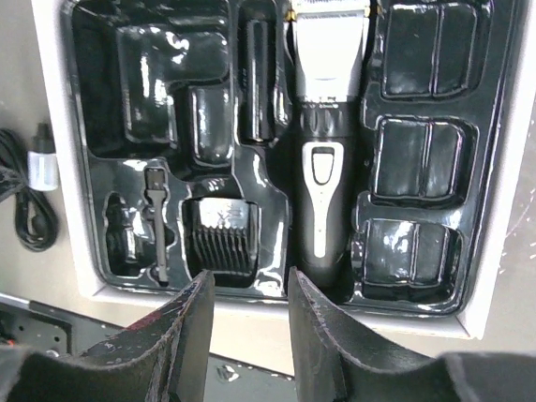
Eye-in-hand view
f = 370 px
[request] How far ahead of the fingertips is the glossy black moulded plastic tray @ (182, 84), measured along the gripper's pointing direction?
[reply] 157 millimeters
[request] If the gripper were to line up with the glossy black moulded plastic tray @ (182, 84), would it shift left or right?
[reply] Left
